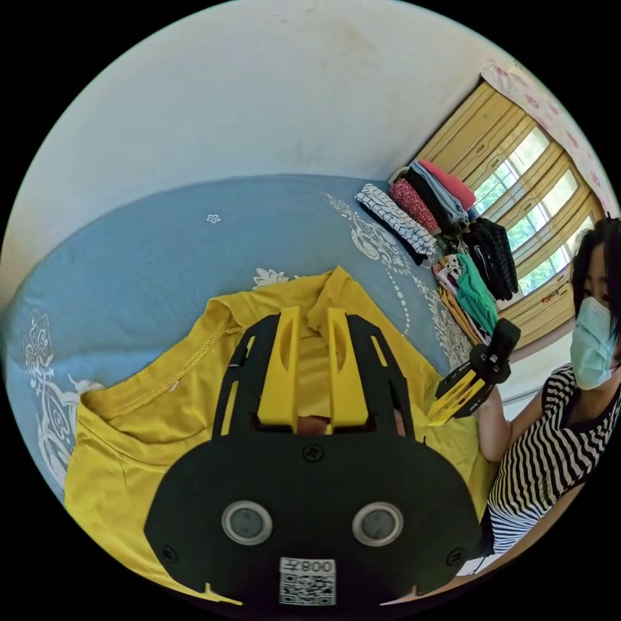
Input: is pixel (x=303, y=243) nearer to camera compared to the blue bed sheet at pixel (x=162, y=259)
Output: No
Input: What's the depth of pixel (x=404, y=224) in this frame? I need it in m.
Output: 0.571 metres
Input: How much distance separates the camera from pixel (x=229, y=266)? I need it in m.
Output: 0.262 metres
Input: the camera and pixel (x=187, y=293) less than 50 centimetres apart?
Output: Yes
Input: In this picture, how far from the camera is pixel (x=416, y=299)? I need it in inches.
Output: 19.1 inches
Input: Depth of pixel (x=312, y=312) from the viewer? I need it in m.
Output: 0.281 metres
